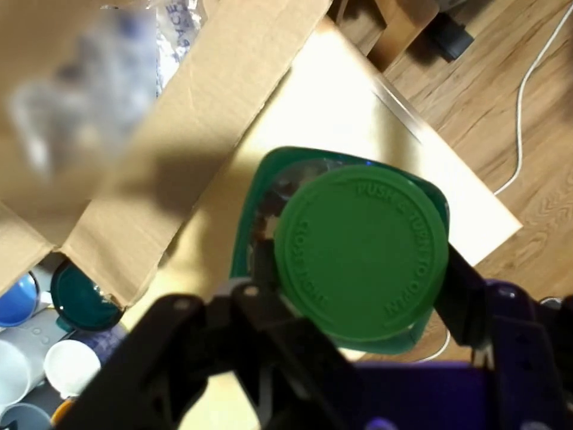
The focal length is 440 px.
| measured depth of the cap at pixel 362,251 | 14 cm |
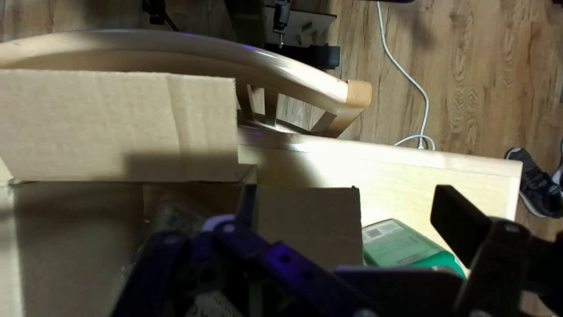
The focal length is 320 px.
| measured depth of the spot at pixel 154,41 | 36 cm |
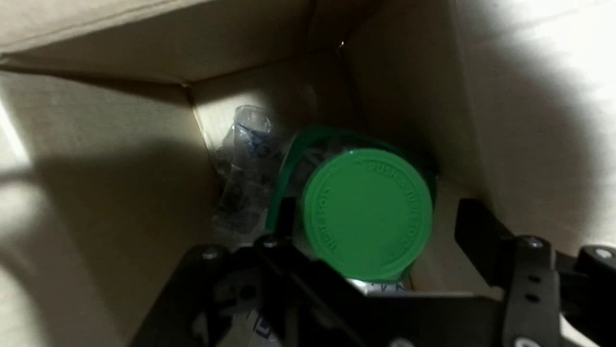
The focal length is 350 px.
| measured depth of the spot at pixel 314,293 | 9 cm |
